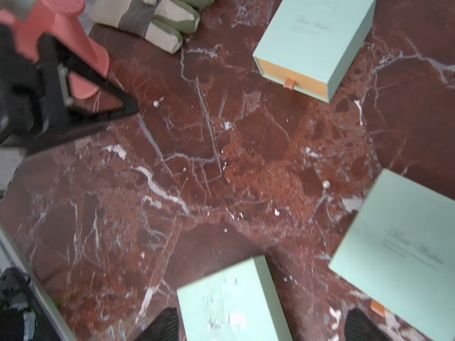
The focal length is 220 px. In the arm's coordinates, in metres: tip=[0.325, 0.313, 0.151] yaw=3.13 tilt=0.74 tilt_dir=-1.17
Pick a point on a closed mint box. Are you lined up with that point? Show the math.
Closed mint box: at (421, 258)
Where the gripper would land if it went straight down: (308, 273)
Gap right in the image ≈ 0.090 m
Gap up in the image ≈ 0.019 m
Image right, in the arm's axes = (cos(yaw), sin(yaw)) = (cos(3.13), sin(3.13)) = (-1.000, 0.012)
Image up, in the arm's axes = (-sin(yaw), cos(yaw)) = (-0.012, -1.000)
Move = gap right · image right + gap up · image up = 0.090 · (-1.000, 0.012) + 0.019 · (-0.012, -1.000) = (-0.090, -0.018) m
Target = tip + move = (0.325, 0.313) + (-0.090, -0.018) = (0.235, 0.295) m
Distance to move = √((-0.090)² + (-0.018)²) = 0.092 m
Lined up (within 0.02 m)? 0.092 ≥ 0.02, so no
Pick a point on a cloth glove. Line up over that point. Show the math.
Cloth glove: at (156, 18)
Where the gripper would land if it went straight down: (308, 273)
Gap right in the image ≈ -0.221 m
Gap up in the image ≈ 0.346 m
Image right, in the arm's axes = (cos(yaw), sin(yaw)) = (cos(3.13), sin(3.13)) = (-1.000, 0.012)
Image up, in the arm's axes = (-sin(yaw), cos(yaw)) = (-0.012, -1.000)
Move = gap right · image right + gap up · image up = -0.221 · (-1.000, 0.012) + 0.346 · (-0.012, -1.000) = (0.217, -0.349) m
Target = tip + move = (0.325, 0.313) + (0.217, -0.349) = (0.542, -0.036) m
Distance to move = √(0.217² + (-0.349)²) = 0.411 m
Already lined up (within 0.02 m)? 0.411 ≥ 0.02, so no
